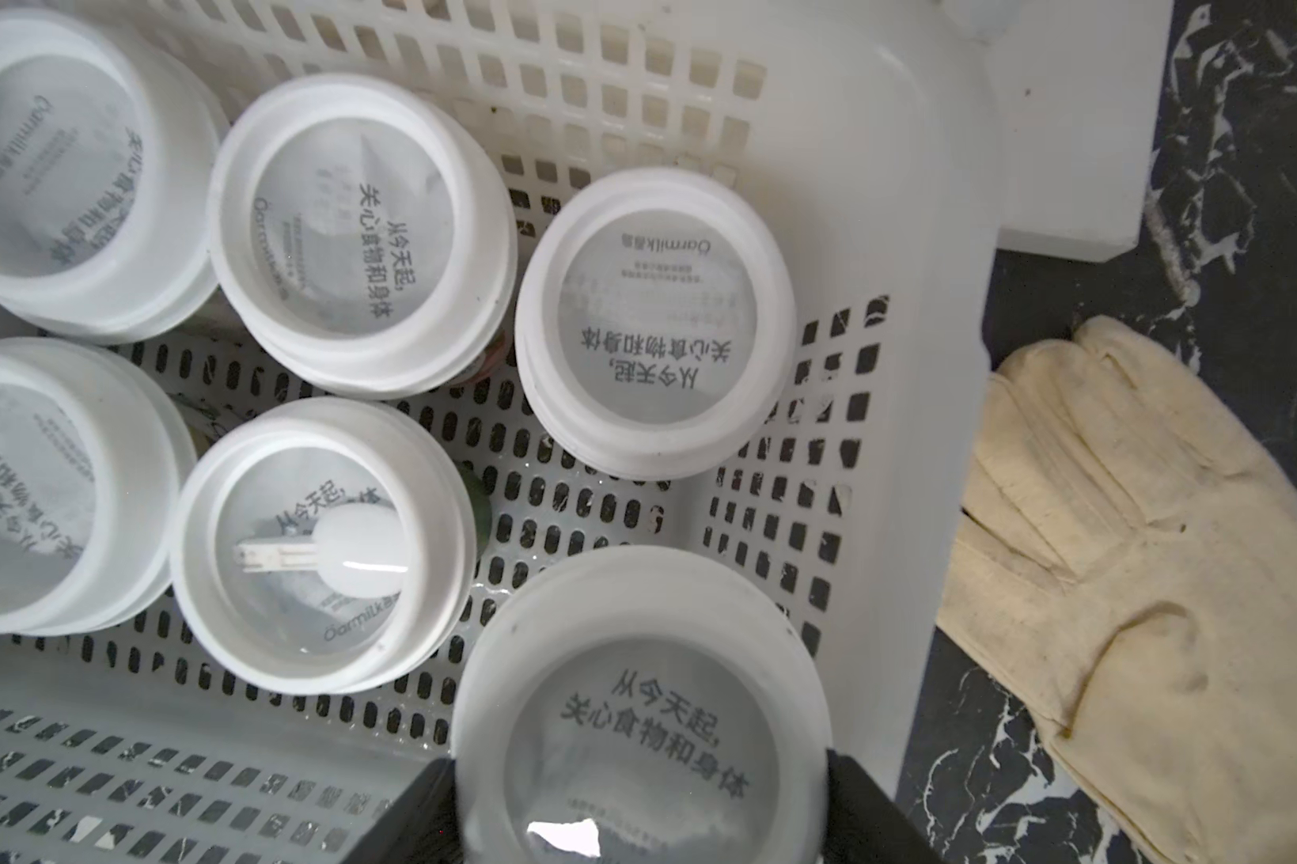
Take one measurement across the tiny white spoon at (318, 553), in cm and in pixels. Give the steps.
Physical span ~ 4.4 cm
Edges: (240, 559), (405, 548)
Span in pixels = sqrt((405 - 240)**2 + (559 - 548)**2) = 165 px
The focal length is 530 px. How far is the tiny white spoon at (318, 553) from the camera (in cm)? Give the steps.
Distance from the camera = focal length * physical span / span in pixels = 530 * 4.4 / 165 = 14.1 cm
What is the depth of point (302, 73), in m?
0.145
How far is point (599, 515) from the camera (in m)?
0.207
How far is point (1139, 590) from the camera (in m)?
0.208
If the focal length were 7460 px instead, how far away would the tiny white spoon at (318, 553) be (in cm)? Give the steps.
Distance from the camera = focal length * physical span / span in pixels = 7460 * 4.4 / 165 = 198.9 cm
